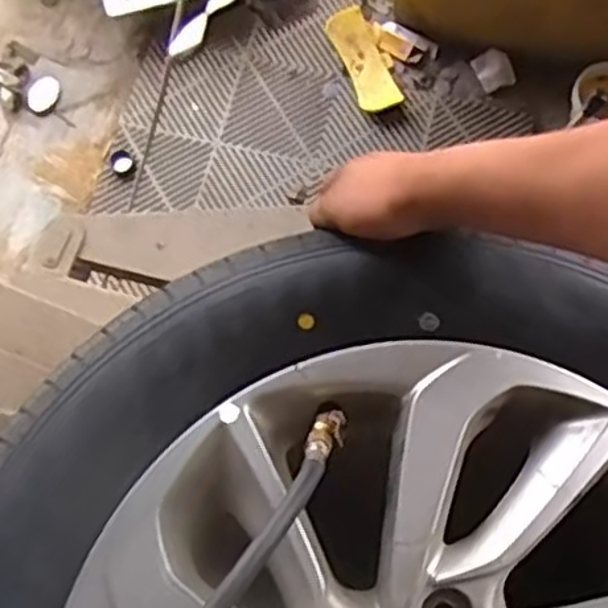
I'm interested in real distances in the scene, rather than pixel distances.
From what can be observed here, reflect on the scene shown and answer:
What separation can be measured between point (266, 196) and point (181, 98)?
0.823 ft

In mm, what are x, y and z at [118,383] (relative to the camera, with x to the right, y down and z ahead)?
(-117, 51, 566)

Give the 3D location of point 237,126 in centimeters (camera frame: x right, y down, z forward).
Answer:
(-12.0, -33.7, 161.2)

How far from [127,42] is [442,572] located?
1460 millimetres

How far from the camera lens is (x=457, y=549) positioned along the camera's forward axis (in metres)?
0.544

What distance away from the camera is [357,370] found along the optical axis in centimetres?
56.4

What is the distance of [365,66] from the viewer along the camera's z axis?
1583 millimetres

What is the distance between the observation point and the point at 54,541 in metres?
0.556

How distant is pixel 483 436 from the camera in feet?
1.820

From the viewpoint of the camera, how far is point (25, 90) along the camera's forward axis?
1.714 metres

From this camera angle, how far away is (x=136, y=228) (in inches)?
49.06

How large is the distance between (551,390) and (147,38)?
1.399m

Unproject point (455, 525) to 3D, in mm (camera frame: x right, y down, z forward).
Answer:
(101, 146, 550)

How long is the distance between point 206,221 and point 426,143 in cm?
50.8

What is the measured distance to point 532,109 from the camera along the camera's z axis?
153.2 cm

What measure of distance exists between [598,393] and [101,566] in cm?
33.3

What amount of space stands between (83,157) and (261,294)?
1184 mm

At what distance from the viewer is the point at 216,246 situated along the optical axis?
1.222 meters
